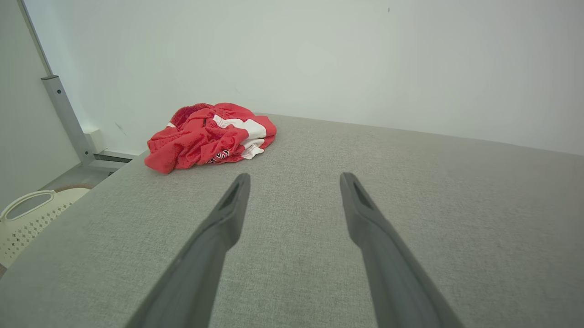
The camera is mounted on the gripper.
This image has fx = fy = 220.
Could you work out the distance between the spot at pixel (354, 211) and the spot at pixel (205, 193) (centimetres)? 23.2
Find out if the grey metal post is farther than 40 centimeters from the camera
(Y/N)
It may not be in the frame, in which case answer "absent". Y.
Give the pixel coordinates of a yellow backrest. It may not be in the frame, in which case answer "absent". absent
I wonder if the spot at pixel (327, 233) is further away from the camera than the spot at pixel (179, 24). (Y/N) N.
